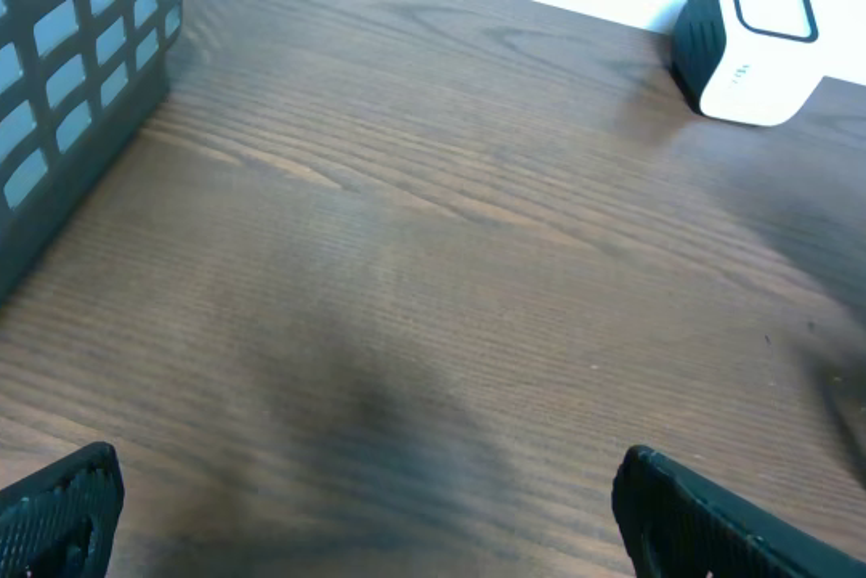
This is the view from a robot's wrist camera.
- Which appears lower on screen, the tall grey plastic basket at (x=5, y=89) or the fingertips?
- The fingertips.
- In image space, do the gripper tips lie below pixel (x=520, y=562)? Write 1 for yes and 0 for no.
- 0.
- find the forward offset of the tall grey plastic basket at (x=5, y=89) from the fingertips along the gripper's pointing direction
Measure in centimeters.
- 11.3 cm.
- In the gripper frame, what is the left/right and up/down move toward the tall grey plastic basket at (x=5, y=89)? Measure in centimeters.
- 11.9 cm to the left and 5.7 cm up.
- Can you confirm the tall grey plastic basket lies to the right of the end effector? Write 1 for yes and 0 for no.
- 0
